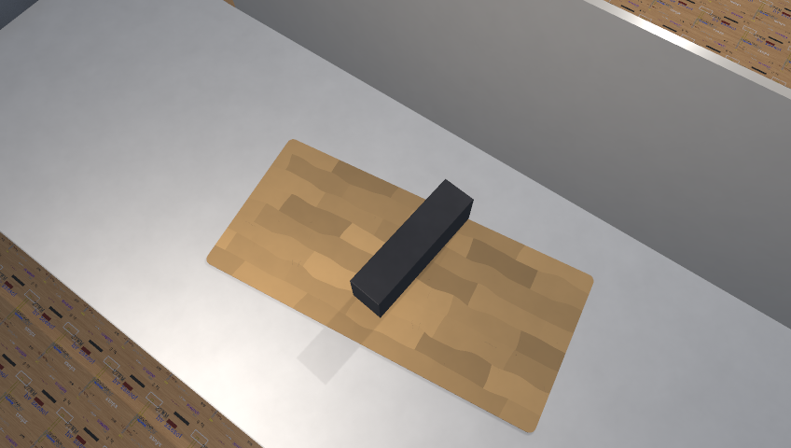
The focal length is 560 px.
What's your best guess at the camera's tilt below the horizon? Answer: 66 degrees
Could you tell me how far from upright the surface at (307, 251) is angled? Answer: 90 degrees
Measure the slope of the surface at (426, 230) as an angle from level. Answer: 0 degrees
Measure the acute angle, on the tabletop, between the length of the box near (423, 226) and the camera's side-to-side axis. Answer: 49 degrees
